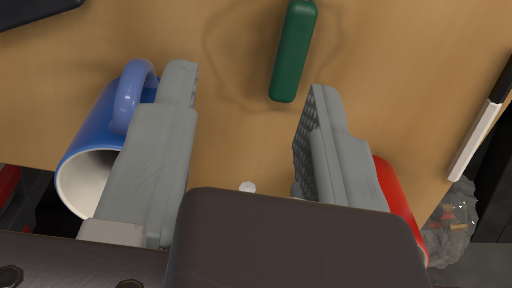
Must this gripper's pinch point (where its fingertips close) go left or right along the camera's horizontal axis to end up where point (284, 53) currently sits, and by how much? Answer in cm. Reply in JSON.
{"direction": "right", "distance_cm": 2.3}

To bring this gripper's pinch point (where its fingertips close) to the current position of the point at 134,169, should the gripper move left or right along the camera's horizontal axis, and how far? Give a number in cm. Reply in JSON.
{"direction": "left", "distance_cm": 2.5}

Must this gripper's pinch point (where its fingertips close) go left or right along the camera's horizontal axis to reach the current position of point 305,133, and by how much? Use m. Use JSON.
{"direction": "right", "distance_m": 0.019}

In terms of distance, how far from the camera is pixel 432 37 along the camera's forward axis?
1.052ft

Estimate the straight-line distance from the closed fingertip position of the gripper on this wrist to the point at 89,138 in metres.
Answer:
0.153

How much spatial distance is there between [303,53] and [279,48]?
1.7 centimetres

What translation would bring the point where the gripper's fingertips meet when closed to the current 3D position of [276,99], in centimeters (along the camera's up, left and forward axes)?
(2.0, -1.8, 17.5)

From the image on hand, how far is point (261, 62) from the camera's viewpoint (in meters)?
0.334

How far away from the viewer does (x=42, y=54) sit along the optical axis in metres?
0.331

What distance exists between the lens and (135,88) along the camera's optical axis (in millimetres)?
263

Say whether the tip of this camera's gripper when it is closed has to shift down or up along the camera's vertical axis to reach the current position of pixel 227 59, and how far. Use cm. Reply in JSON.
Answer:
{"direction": "up", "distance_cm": 5.1}

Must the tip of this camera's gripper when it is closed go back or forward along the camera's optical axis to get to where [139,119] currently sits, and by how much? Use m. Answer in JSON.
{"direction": "back", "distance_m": 0.043}

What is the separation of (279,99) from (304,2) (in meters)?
0.075

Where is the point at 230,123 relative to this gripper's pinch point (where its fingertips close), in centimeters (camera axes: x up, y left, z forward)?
(0.4, 1.9, 21.3)

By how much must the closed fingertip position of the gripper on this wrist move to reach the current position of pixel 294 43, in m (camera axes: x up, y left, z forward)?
(0.056, -0.029, 0.145)

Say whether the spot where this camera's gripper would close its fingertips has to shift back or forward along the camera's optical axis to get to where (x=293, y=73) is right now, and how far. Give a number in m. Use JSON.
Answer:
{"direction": "forward", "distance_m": 0.160}

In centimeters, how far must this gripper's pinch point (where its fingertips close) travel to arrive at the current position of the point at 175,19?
18.2

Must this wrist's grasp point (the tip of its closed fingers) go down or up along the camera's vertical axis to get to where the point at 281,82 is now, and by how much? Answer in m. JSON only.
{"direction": "up", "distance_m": 0.032}

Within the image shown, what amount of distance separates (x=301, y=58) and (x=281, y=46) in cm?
1.7

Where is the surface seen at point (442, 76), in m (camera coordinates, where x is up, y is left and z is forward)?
(0.053, -0.146, 0.341)
